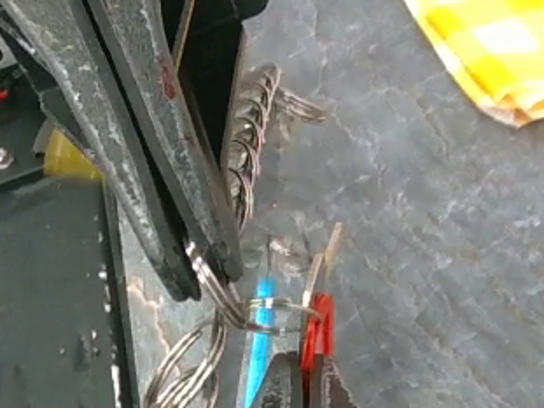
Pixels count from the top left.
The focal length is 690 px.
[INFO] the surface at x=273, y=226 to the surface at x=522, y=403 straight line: 134 mm
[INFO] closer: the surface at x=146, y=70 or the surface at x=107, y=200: The surface at x=146, y=70
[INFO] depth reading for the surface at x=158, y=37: 116 mm
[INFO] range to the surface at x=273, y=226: 315 mm
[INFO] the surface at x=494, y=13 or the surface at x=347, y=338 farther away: The surface at x=494, y=13
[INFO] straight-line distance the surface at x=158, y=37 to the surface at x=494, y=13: 269 mm
